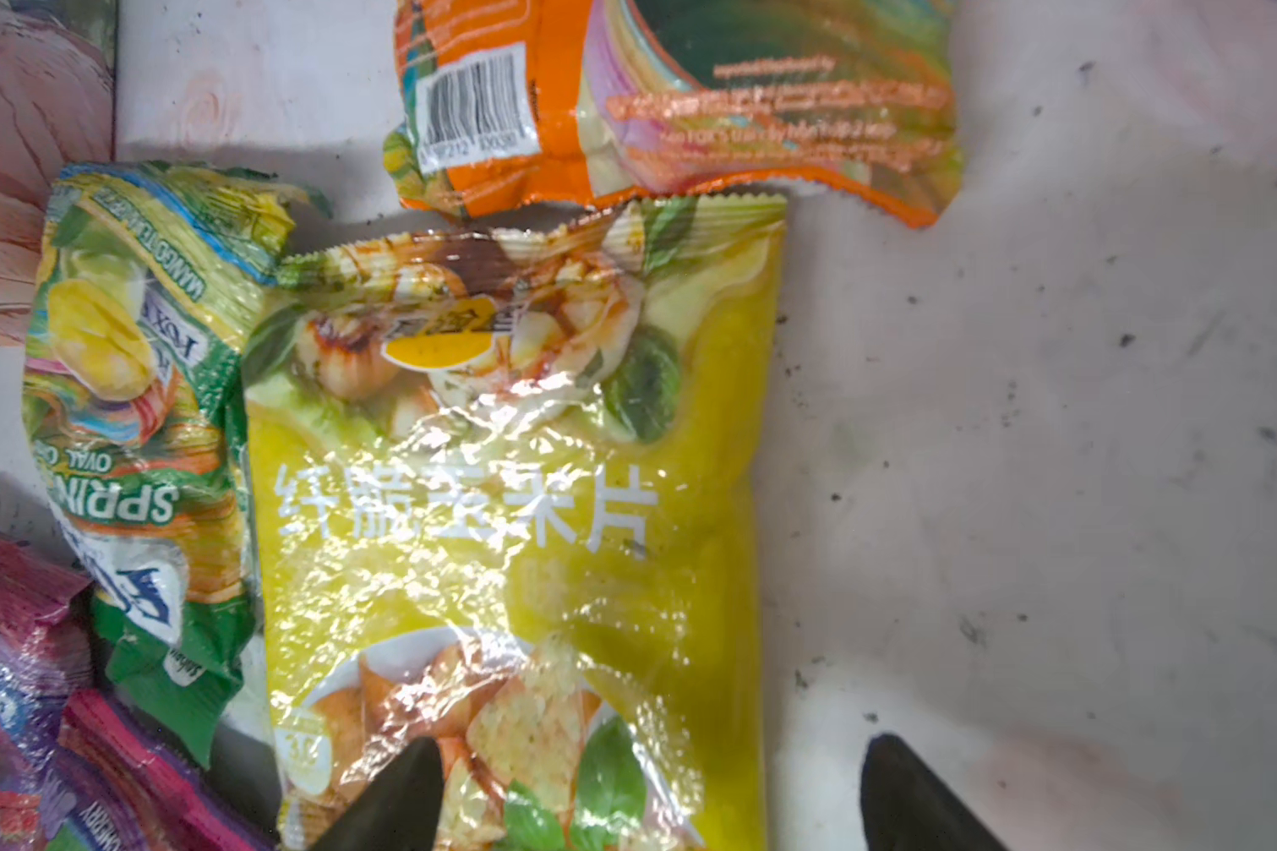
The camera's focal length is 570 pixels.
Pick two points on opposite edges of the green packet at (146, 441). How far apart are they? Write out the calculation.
Real size ≈ 15.5 cm
Edge pixels: (117, 686), (180, 166)
Apparent size = √((180 − 117)² + (686 − 166)²) = 524 px
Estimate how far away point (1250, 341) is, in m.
0.089
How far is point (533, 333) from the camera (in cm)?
10.9
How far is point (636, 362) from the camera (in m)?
0.103
